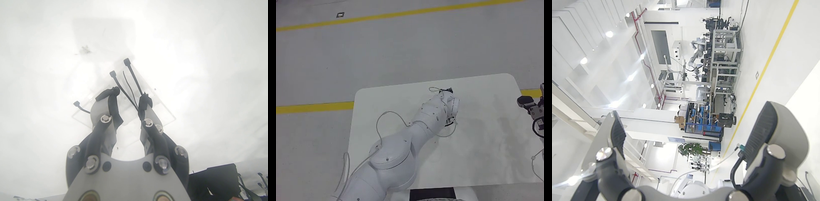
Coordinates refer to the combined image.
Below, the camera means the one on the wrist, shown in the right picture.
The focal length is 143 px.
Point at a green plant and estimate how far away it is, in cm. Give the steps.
Position in the image: (689, 148)
Edge pixels: (678, 150), (703, 148)
Size in the image = √((703 − 678)² + (150 − 148)²) = 25 px
True size ≈ 111.2 cm
Distance from the camera = focal length × true size / size in the image = 143 × 111.2 / 25 = 636.1 cm
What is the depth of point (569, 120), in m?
4.991
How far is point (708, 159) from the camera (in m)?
6.450
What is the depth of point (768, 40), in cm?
233.9
